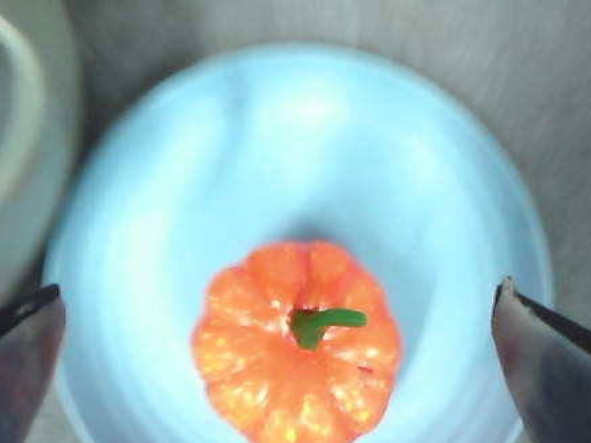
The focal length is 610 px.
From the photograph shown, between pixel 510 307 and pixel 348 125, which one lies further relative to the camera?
pixel 348 125

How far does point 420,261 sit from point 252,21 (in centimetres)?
13.9

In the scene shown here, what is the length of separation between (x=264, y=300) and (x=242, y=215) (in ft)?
0.235

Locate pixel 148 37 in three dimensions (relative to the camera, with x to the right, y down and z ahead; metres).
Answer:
(-0.072, -0.090, 0.293)

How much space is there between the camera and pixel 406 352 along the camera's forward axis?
0.264 m

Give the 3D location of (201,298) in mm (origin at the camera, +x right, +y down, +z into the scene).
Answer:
(-41, 34, 271)

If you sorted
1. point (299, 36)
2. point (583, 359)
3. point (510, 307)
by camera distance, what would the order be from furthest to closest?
1. point (299, 36)
2. point (510, 307)
3. point (583, 359)

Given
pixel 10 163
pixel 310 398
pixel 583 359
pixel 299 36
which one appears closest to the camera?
pixel 583 359

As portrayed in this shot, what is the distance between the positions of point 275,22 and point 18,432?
228 mm

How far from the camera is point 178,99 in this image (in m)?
0.264

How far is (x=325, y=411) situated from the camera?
20.8 centimetres

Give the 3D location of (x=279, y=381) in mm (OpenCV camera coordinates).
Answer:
(-6, 53, 208)

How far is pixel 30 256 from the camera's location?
246 millimetres

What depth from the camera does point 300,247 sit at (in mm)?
222

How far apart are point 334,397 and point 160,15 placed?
0.197 metres

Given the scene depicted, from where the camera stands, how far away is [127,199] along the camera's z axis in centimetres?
27.1

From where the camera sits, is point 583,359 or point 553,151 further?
point 553,151

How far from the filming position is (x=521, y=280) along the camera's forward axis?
253mm

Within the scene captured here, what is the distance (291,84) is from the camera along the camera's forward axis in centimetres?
26.9

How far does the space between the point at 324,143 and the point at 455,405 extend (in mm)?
123

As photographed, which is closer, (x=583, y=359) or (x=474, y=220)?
(x=583, y=359)

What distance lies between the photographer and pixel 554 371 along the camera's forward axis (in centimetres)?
11.1

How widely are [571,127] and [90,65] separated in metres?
0.226
